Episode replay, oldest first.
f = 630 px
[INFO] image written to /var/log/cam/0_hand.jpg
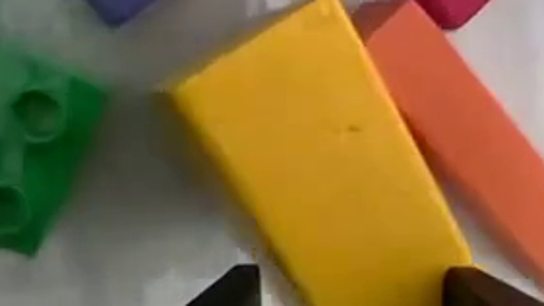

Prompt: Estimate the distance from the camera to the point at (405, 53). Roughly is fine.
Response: about 4 in

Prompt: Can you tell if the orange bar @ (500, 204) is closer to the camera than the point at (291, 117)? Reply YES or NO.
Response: NO

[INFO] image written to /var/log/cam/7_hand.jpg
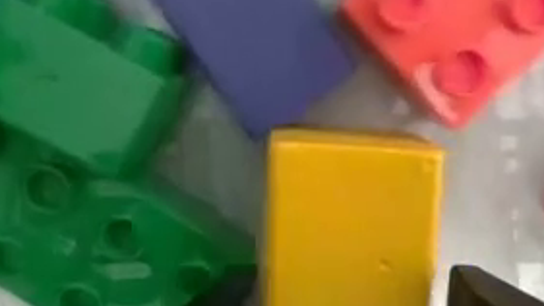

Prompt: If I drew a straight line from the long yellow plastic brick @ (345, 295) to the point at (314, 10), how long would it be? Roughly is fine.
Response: about 2 in

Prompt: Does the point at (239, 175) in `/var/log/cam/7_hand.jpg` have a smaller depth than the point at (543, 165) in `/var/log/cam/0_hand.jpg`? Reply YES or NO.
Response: NO

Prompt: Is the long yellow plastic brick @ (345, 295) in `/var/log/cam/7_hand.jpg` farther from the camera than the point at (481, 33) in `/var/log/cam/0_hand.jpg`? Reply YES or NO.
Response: NO

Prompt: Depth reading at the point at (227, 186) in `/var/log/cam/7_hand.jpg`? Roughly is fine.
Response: about 5 in

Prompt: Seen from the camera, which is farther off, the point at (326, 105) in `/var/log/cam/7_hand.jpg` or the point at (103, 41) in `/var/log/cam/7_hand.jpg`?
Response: the point at (326, 105) in `/var/log/cam/7_hand.jpg`

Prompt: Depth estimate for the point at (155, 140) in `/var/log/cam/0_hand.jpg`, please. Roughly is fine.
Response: about 5 in

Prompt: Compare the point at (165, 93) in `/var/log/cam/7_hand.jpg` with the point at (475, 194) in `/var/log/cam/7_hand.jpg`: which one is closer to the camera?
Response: the point at (165, 93) in `/var/log/cam/7_hand.jpg`

